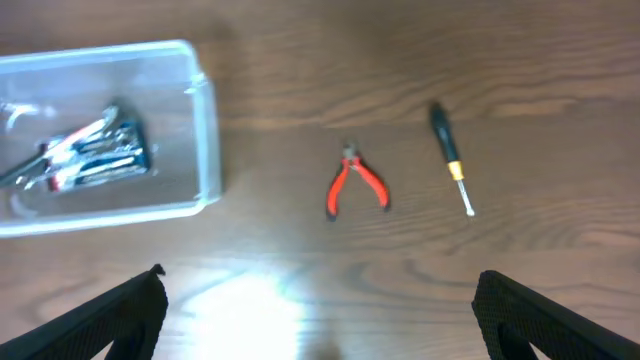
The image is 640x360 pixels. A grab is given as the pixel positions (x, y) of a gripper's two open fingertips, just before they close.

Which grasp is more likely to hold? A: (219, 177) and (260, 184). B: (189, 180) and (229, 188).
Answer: B

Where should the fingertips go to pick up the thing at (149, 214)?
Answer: [[196, 186], [223, 202]]

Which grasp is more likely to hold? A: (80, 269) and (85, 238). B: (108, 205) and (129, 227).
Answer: B

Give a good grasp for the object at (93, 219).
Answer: [[107, 204], [109, 231]]

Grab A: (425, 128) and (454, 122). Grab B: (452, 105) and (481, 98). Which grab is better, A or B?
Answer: A

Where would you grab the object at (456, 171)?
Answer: [[431, 149], [457, 141]]

